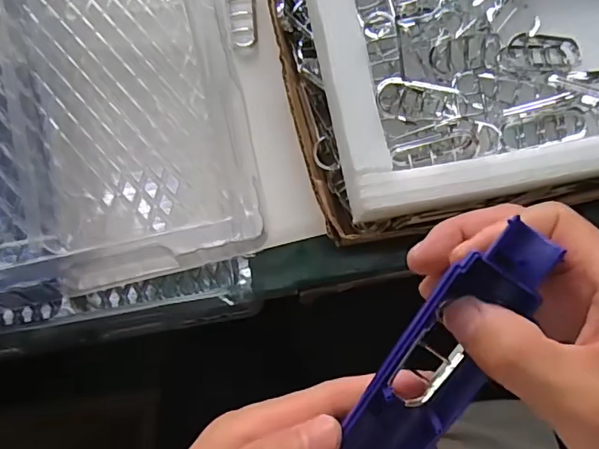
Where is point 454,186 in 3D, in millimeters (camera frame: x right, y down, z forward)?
(85, -21, 275)

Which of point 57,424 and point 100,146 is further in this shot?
point 57,424

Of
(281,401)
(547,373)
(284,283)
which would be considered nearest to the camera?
(547,373)

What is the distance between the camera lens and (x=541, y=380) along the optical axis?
6.96 inches

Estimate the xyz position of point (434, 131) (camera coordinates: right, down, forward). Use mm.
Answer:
(78, -53, 290)

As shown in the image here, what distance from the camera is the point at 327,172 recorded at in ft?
1.123

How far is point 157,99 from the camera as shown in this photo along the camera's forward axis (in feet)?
0.996

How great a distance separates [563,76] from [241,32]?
8.67 inches

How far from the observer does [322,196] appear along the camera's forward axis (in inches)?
12.39

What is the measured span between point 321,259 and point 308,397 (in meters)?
0.137

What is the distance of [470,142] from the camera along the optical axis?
11.19 inches

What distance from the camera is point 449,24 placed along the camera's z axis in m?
0.308

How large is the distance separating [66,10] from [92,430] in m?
0.548

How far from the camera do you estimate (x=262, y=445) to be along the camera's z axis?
20.2 cm

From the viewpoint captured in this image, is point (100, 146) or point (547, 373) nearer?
point (547, 373)

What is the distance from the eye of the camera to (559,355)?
0.179m

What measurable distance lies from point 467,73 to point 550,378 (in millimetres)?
193

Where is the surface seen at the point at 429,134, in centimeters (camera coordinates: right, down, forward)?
(7.5, -5.2, 29.1)

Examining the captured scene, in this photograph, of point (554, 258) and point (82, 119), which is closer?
point (554, 258)

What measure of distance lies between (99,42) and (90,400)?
0.525 meters

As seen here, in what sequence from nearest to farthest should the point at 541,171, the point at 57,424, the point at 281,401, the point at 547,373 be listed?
1. the point at 547,373
2. the point at 281,401
3. the point at 541,171
4. the point at 57,424

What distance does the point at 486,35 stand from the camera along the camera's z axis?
0.308 m

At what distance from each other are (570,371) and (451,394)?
0.050m
